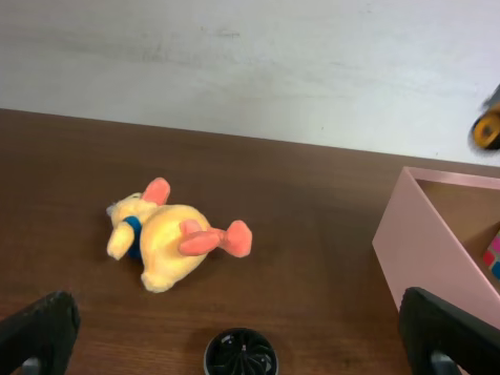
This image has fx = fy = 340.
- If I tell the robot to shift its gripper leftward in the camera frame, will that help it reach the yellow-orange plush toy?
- Yes.
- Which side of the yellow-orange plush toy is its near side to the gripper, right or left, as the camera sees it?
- Right.
